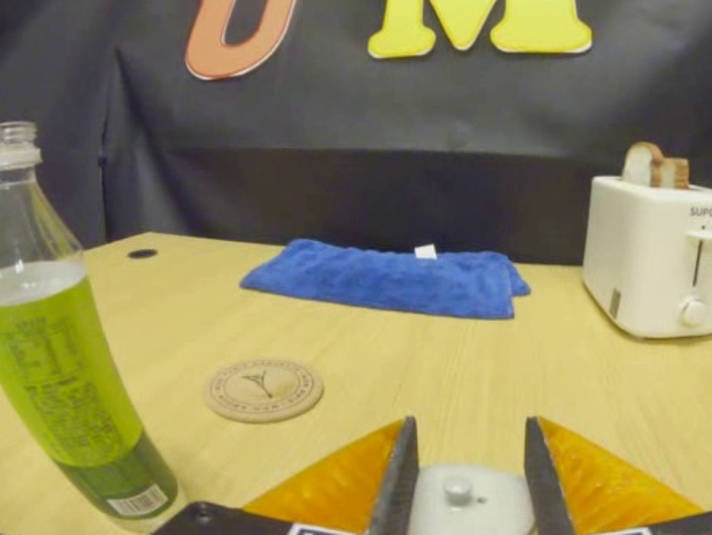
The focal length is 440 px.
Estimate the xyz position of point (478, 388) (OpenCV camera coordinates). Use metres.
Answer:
(0.088, 0.103, 0.310)

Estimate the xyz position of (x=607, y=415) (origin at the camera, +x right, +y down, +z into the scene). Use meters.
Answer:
(0.166, 0.118, 0.252)

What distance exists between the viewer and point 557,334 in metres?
0.397

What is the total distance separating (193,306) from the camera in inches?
19.55

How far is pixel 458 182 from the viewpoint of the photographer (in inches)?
26.97

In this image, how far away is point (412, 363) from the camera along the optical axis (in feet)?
1.172

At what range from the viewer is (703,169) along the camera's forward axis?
489 mm

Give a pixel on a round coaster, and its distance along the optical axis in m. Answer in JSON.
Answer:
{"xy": [264, 388], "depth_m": 0.313}

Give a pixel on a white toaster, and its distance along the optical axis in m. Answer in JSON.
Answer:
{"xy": [664, 259], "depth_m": 0.342}

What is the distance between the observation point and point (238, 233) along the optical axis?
953mm

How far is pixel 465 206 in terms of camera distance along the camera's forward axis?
0.692 m

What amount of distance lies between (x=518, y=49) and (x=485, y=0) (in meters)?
0.120

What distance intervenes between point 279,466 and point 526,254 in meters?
0.563

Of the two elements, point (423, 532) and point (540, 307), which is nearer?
point (423, 532)

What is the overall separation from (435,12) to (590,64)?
28.2 cm

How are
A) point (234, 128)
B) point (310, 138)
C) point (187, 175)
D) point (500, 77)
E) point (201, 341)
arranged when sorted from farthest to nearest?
1. point (187, 175)
2. point (234, 128)
3. point (310, 138)
4. point (500, 77)
5. point (201, 341)

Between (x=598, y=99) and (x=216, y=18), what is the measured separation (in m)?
0.882

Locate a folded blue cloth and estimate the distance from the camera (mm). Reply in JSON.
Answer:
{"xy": [384, 278], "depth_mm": 548}

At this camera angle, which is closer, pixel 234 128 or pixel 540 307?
pixel 540 307

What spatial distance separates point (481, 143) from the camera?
2.122ft
